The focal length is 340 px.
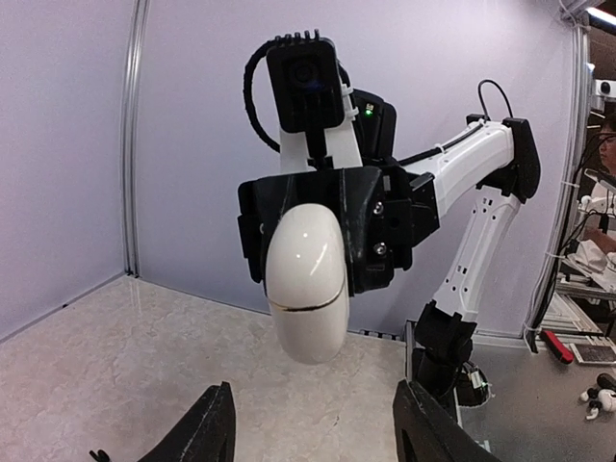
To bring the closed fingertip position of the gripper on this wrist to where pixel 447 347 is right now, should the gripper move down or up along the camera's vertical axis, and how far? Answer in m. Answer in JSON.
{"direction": "down", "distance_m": 0.113}

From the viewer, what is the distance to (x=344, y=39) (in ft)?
1.982

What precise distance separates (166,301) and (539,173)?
74.9cm

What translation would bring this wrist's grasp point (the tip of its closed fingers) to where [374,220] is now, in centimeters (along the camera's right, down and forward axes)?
(3.2, -5.6, 7.4)

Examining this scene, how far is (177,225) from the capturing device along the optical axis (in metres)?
0.807

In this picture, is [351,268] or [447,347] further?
[447,347]

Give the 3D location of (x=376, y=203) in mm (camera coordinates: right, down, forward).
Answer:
(33, -14, 162)

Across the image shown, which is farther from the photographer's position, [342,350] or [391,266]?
[342,350]

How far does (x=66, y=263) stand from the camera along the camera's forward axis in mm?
642

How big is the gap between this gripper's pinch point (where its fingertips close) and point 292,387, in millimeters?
447

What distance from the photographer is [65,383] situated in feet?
1.317

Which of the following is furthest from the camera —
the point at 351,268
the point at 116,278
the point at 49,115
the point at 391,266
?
the point at 116,278

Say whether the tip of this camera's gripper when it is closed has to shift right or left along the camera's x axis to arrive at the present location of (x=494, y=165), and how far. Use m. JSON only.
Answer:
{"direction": "right", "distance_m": 0.225}

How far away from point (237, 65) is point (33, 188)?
50.6 cm

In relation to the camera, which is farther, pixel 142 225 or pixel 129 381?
pixel 142 225

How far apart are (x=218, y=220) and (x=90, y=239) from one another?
331mm

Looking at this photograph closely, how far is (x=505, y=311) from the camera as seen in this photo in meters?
0.651

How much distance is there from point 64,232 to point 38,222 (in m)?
0.077

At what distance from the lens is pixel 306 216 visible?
0.107m

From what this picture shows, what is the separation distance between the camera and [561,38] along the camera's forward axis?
0.479 m

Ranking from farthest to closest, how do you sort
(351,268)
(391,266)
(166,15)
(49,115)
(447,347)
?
1. (166,15)
2. (49,115)
3. (447,347)
4. (391,266)
5. (351,268)

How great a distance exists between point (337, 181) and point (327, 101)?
0.043 metres

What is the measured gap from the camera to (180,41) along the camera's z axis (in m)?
0.687

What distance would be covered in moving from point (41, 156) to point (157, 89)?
0.328 metres

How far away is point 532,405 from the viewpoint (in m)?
0.438

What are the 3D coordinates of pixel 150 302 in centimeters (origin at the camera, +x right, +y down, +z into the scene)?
(-35.1, 15.8, 69.0)

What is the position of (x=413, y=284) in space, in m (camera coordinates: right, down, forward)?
(0.224, 0.113, 0.701)
